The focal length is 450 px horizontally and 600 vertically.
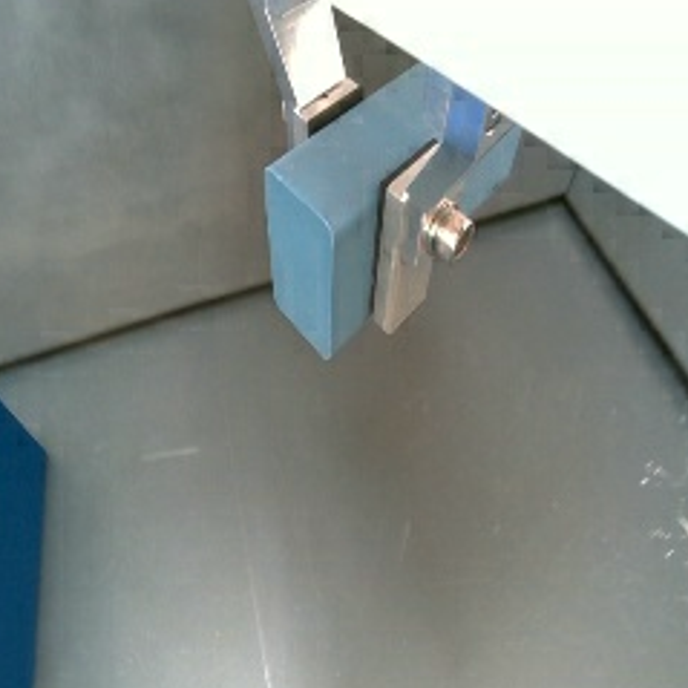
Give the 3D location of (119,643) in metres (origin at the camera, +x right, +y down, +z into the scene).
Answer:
(-0.099, 0.099, 0.191)

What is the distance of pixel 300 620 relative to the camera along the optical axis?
0.198m

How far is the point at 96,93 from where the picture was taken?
9.45 inches

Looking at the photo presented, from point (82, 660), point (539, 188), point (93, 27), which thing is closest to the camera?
point (82, 660)

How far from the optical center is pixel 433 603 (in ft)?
0.667

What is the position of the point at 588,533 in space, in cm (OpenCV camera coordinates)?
(11.9, 7.0, 22.0)

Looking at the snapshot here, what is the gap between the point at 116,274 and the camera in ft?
0.842

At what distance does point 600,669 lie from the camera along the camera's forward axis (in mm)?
193

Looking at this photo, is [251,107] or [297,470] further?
[251,107]

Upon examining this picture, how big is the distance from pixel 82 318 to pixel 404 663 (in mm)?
221

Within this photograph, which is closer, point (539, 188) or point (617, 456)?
point (617, 456)

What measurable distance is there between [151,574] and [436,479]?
0.142m

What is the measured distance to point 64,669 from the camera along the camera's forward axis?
0.186 m

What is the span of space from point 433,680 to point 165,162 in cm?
24.0

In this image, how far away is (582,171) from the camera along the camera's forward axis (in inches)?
12.47

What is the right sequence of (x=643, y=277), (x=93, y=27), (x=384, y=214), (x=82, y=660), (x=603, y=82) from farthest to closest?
(x=643, y=277)
(x=93, y=27)
(x=82, y=660)
(x=384, y=214)
(x=603, y=82)

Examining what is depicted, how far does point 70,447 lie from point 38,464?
0.016 meters

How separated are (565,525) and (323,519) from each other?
4.68 inches

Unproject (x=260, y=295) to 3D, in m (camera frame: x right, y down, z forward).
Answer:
(-0.053, -0.023, 0.283)

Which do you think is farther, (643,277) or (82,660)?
(643,277)

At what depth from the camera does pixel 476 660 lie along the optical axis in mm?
193

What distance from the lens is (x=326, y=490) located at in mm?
227

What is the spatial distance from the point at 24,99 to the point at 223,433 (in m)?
0.168
